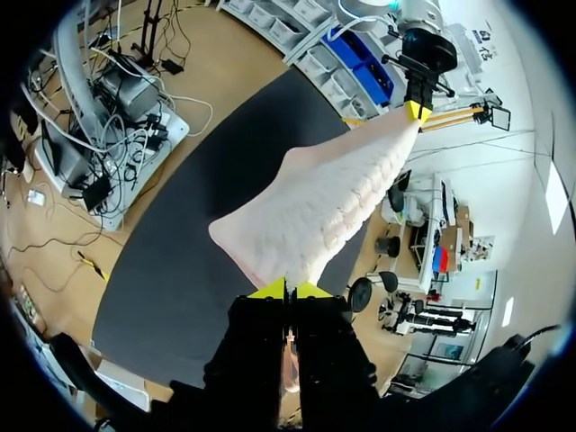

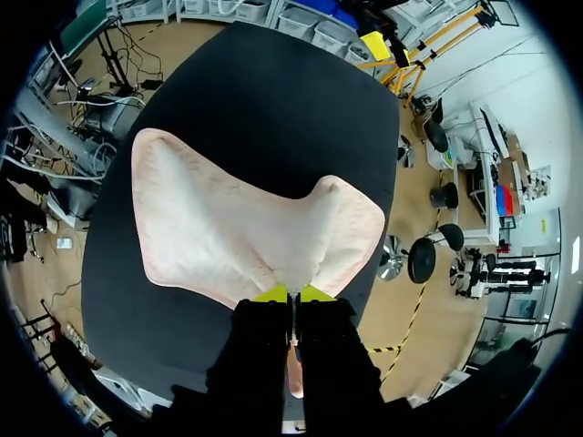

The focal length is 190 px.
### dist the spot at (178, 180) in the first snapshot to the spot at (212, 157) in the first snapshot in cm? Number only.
10.5

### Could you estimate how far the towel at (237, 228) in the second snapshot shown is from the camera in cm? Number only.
34.0

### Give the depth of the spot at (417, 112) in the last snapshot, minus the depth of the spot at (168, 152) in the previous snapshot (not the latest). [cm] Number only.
91.4

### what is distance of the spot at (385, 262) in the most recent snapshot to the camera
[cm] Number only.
138.4

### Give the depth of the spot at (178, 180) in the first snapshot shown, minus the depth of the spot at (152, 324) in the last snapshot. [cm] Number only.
11.1

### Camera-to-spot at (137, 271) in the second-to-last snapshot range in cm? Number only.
30.4

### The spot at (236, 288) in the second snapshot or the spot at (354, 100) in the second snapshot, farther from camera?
spot at (354, 100) in the second snapshot

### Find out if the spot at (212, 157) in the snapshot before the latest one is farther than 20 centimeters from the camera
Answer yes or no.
yes

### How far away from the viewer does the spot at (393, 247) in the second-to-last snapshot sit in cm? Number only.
205.2

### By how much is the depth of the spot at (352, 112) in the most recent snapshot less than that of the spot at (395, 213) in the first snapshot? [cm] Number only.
167.2

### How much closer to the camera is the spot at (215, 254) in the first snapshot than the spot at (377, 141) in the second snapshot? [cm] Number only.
6.6

